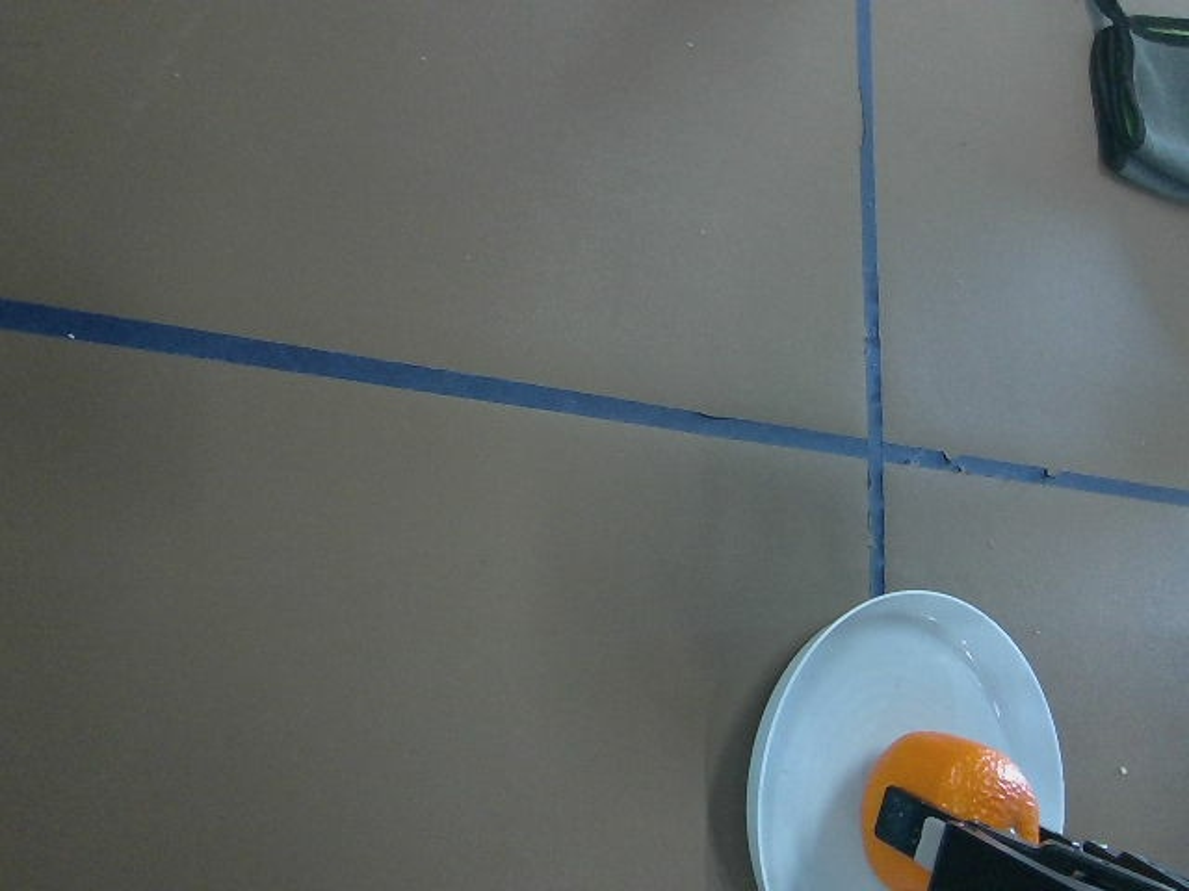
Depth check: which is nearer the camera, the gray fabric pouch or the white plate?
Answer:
The white plate.
